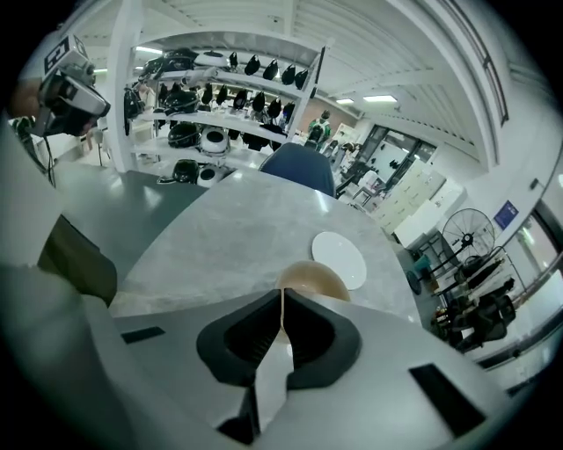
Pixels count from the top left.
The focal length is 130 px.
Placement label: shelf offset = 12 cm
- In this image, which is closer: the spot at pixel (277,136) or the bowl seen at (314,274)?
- Of the spot at pixel (277,136) and the bowl seen at (314,274), the lower depth value goes to the bowl seen at (314,274).
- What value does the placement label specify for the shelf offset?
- The specified shelf offset is 12 cm.
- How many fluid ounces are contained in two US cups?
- Two US cups contain 16 US fluid ounces.
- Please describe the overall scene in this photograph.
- The view looks across a grey table in a bright indoor workspace, with a gripper in the foreground and round tableware on the tabletop. Behind the table are a blue chair and shelves filled with black and white equipment. A large fan stands to the right, and a person is visible in the background.
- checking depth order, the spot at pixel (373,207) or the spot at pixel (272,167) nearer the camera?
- In this photo, of the spot at pixel (373,207) and the spot at pixel (272,167), the one closer to the camera is the spot at pixel (272,167).
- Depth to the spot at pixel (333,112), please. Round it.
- The spot at pixel (333,112) sits 420 centimetres from the camera.
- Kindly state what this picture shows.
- The picture shows a gripper's view of a grey table holding round tableware in a large workspace with equipment shelves behind it.
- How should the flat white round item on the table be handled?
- Grip it gently by its rim.
